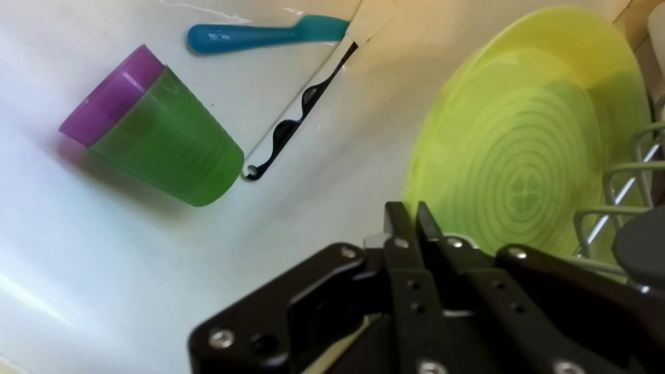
Prompt: Does the tapered green plastic cup at x=167, y=143 have a width larger than 50 millimeters? Yes or no?
Response: Yes

Prompt: For my depth test, please say which of the blue utensil at x=211, y=38 and the tapered green plastic cup at x=167, y=143 is the farther object. Tell me briefly.
Response: the blue utensil

